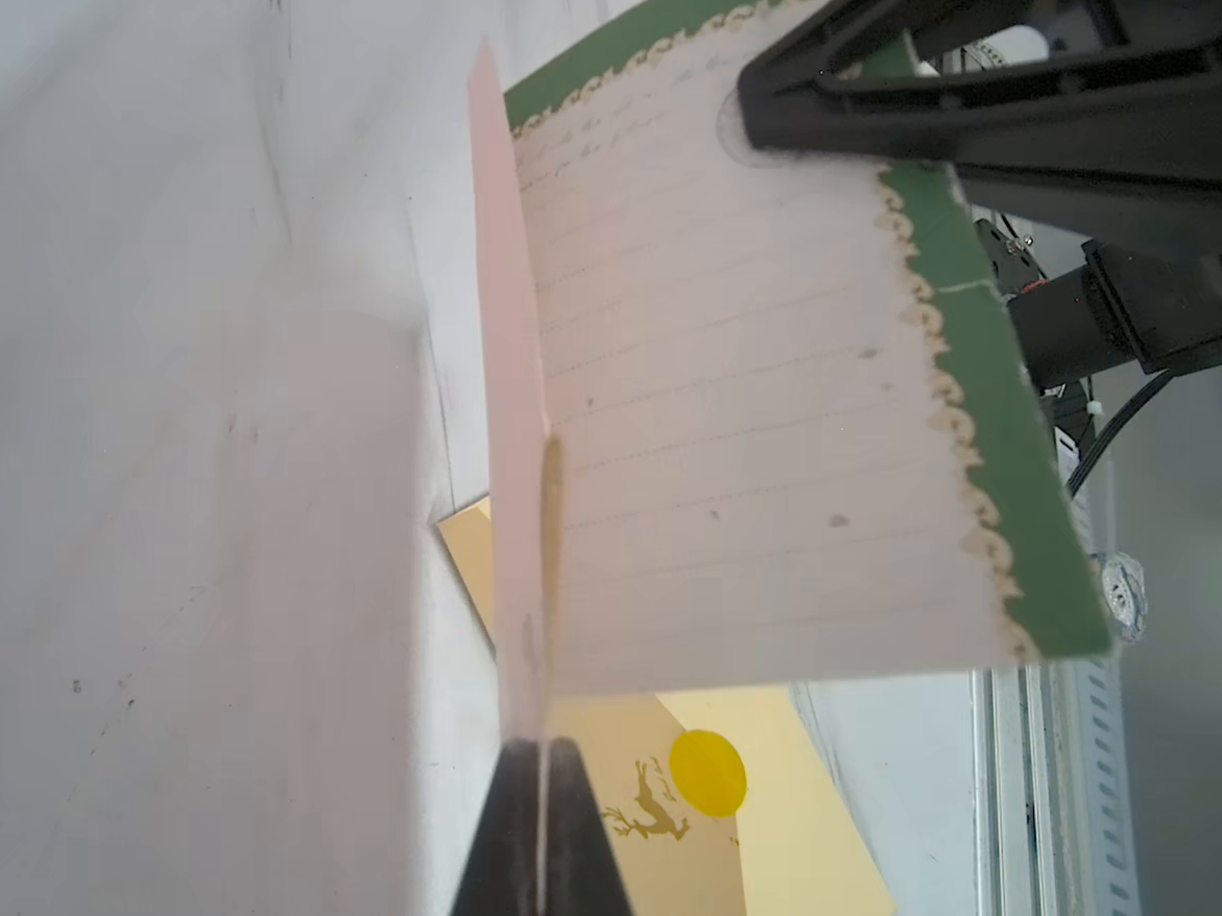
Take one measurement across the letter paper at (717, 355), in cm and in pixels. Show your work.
True span ≈ 11.9 cm
Edges: (618, 18), (812, 678)
Span in the image = √((812 - 618)² + (678 - 18)²) = 688 px
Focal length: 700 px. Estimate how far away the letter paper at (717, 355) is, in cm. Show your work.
Distance = focal length · true span / span in the image = 700 · 11.9 / 688 = 12.1 cm
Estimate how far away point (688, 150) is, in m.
0.130
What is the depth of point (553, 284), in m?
0.137
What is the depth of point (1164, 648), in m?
0.465
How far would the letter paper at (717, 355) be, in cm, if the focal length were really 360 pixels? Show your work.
Distance = focal length · true span / span in the image = 360 · 11.9 / 688 = 6.2 cm
